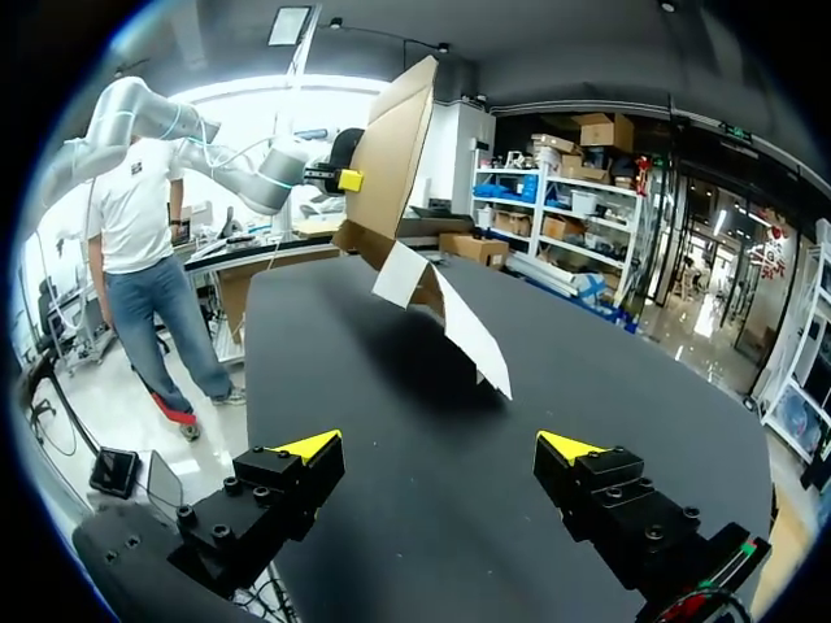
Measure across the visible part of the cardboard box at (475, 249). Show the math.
True span: about 62.8 cm
Endpoints: (439, 240), (507, 257)
Apparent span = sqrt((507 - 439)^2 + (257 - 240)^2) = 70 px
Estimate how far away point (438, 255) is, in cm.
98.8
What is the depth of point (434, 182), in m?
3.55
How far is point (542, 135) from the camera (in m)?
2.30
